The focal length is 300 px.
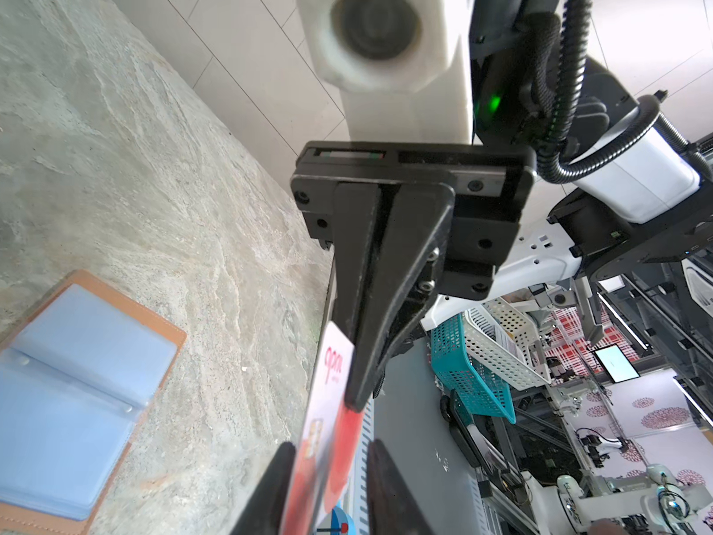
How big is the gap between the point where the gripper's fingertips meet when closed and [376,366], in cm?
3.4

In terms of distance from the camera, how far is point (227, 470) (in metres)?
0.25

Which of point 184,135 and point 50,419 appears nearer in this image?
point 50,419

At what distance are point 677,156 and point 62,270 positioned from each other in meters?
0.51

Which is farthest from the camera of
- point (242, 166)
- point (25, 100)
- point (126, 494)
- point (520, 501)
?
point (520, 501)

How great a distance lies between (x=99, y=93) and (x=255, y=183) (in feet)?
0.77

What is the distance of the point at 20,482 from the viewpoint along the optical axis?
154 mm

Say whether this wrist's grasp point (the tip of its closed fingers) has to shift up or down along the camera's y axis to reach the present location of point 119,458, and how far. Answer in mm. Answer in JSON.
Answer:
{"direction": "down", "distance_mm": 74}

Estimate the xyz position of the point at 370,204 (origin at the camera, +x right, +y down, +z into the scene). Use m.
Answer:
(0.005, -0.024, 0.128)

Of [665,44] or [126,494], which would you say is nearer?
[126,494]

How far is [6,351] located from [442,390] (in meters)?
0.77

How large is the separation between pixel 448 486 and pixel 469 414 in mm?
219

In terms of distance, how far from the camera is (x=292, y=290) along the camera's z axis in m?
0.46

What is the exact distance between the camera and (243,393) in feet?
1.00

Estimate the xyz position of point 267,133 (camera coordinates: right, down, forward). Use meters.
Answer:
(-0.189, -0.259, 0.618)

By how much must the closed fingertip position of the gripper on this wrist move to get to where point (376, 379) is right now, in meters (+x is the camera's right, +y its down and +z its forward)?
(0.015, -0.012, 0.027)

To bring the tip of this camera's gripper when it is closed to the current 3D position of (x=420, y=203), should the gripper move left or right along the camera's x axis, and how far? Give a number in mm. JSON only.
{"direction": "right", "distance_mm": 33}

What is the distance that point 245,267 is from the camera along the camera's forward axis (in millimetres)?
403

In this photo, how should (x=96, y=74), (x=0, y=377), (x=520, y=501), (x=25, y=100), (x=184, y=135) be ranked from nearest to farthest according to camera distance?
(x=0, y=377)
(x=25, y=100)
(x=96, y=74)
(x=184, y=135)
(x=520, y=501)

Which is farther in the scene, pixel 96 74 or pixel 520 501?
pixel 520 501

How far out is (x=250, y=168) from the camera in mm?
547

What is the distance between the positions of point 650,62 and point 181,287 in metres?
0.82

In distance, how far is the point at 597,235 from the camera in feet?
1.19

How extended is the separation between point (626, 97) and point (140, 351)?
40.0 cm

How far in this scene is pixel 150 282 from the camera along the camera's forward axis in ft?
0.92

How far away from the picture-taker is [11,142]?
0.792ft

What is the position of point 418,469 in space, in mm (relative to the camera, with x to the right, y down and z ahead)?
(103, 320, 502)
